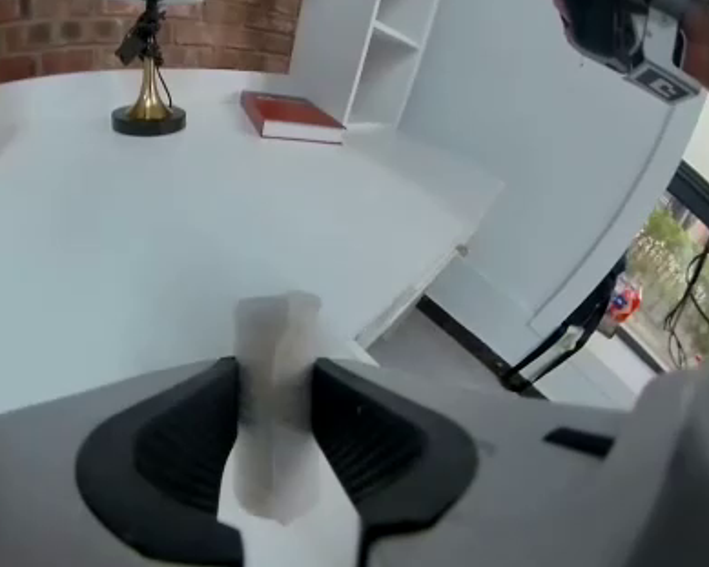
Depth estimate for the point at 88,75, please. 24.4 cm.
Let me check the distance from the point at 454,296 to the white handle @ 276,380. 125.4 cm.
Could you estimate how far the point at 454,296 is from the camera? 126.9 cm.
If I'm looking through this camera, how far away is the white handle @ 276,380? 10.8 cm.
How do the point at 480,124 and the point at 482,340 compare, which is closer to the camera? The point at 480,124.
